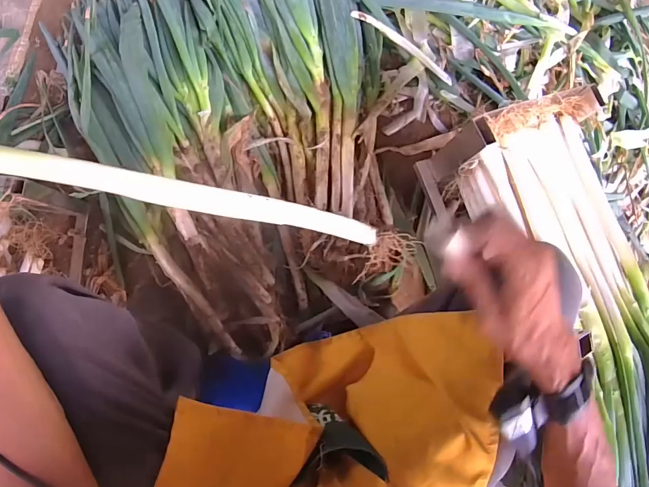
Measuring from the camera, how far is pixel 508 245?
0.901ft

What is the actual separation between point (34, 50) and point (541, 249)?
1069 millimetres

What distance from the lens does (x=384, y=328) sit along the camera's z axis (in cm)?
52.0

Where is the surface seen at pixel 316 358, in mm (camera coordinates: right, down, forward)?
(-7, 150, 531)

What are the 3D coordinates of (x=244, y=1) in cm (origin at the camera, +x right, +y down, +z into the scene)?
(-13.4, -48.9, 71.7)

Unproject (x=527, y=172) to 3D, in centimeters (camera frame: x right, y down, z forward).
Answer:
(31.2, -10.3, 56.0)

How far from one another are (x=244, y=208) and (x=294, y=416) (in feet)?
0.79

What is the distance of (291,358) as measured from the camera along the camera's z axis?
503mm

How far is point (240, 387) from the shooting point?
645 millimetres

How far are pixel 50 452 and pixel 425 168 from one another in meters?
0.63

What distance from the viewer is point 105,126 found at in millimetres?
647

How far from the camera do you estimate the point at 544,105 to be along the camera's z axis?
544mm

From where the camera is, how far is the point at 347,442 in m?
0.39

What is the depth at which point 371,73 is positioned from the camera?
2.641ft

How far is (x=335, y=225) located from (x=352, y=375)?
0.24 meters

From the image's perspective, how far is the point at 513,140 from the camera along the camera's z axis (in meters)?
0.56
